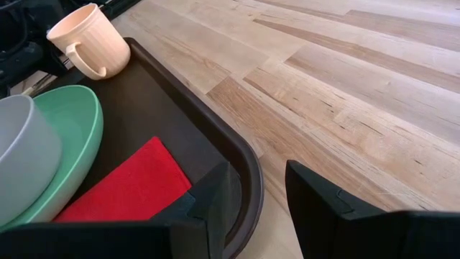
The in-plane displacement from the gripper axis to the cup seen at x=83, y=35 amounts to 22.5 centimeters left and 6.6 centimeters up.
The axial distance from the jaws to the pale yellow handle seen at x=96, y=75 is 26.5 centimeters.
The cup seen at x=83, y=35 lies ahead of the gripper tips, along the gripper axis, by 25.6 centimeters.
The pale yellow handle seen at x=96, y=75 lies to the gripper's left.
